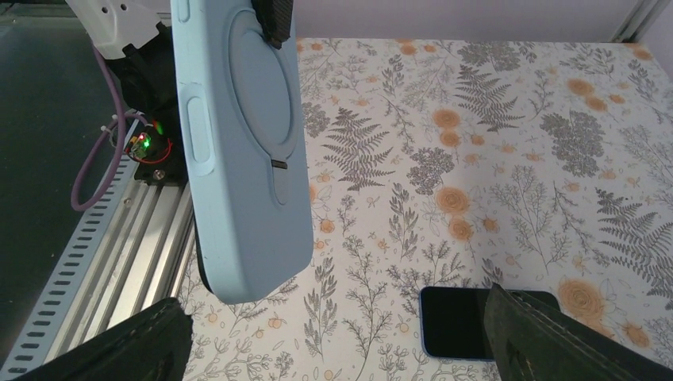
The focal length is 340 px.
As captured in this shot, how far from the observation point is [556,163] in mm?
467

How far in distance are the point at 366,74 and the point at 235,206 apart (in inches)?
20.77

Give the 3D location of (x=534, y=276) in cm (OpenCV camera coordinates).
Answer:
(22.2, 9.4, 38.1)

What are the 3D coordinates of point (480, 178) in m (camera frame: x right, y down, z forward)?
(0.191, -0.021, 0.456)

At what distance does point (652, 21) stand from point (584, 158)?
0.37 m

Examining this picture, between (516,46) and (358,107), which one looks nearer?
(358,107)

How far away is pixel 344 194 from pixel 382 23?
16.13 inches

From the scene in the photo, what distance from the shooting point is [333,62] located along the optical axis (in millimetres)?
594

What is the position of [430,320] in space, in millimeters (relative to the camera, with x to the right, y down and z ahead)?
(95, 130, 350)

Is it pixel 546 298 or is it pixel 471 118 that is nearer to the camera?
pixel 546 298

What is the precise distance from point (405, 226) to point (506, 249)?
0.12 metres

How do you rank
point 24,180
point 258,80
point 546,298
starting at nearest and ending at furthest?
point 258,80 < point 546,298 < point 24,180

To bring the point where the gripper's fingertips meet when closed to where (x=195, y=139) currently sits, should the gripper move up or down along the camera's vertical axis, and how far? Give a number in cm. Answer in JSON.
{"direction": "up", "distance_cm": 5.0}

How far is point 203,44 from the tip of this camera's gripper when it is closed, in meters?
0.09

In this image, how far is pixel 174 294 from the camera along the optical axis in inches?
14.92

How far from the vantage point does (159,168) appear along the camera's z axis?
1.491ft

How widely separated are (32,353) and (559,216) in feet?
2.00

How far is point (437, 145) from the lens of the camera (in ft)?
1.60

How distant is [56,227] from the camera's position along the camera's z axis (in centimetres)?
42.1

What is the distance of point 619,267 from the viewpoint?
15.14 inches

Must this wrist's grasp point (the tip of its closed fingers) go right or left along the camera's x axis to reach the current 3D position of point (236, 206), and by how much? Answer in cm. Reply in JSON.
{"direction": "left", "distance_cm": 3.1}

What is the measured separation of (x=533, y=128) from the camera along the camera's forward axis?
1.652 feet

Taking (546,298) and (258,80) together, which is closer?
(258,80)

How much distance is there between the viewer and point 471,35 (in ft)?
2.22

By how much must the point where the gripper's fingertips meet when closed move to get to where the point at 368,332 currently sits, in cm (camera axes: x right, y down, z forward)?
(3.0, 11.1, 25.8)

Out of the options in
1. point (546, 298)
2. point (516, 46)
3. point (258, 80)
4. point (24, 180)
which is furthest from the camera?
point (516, 46)

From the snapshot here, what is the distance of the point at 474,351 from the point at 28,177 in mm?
601
